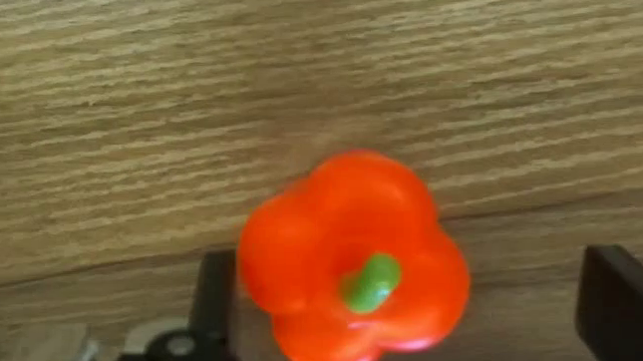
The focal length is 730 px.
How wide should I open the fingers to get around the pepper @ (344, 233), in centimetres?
Roughly 4.6 centimetres.
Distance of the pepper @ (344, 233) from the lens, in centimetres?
Close to 16.9 centimetres.
